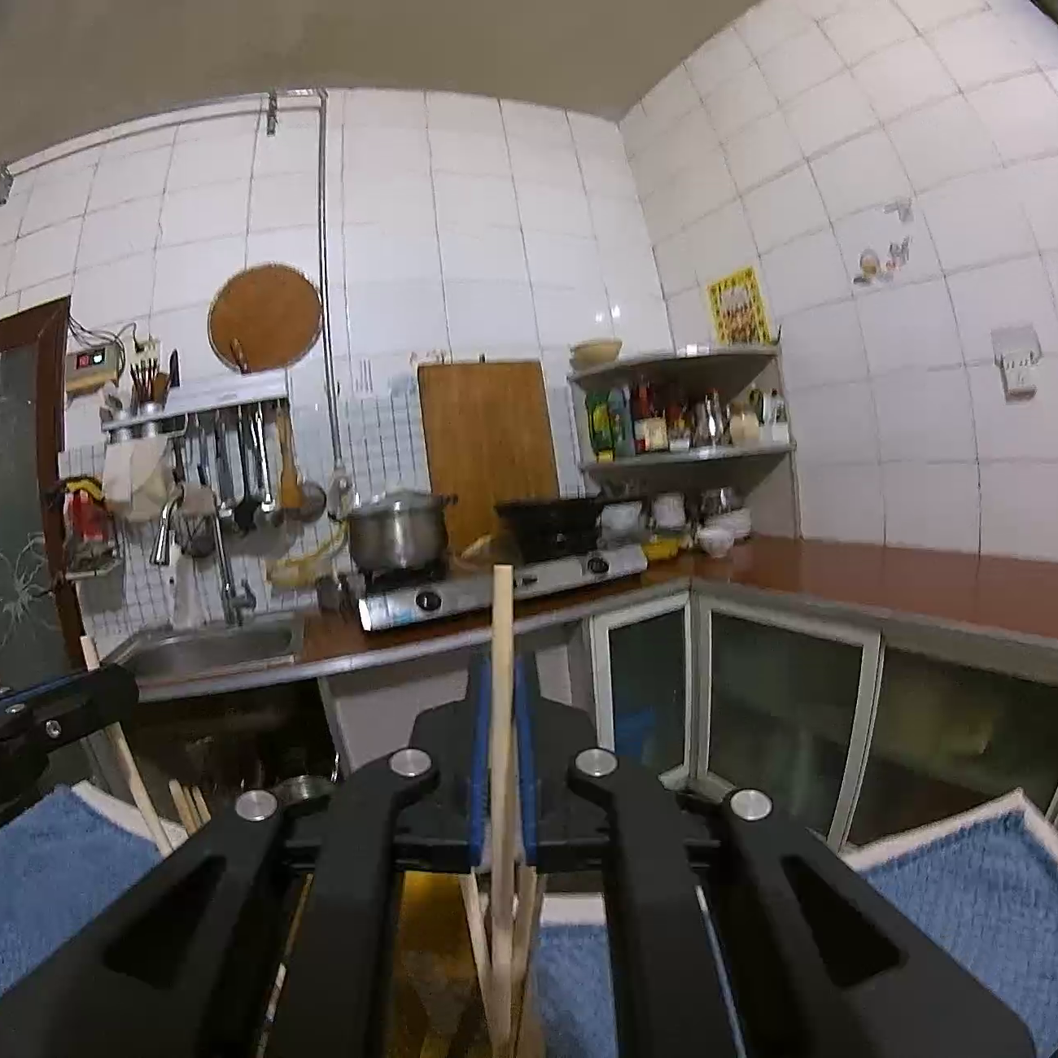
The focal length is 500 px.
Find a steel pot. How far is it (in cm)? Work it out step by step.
Pixel: (400, 531)
Endpoints: (348, 536), (445, 525)
Size in pixels = √((445 − 348)² + (536 − 525)²) = 98 px
Real size ≈ 23.2 cm
Distance = focal length × real size ÷ size in pixels = 500 × 23.2 ÷ 98 = 118.4 cm
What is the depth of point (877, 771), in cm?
71.4
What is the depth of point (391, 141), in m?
1.402
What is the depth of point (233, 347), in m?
1.275
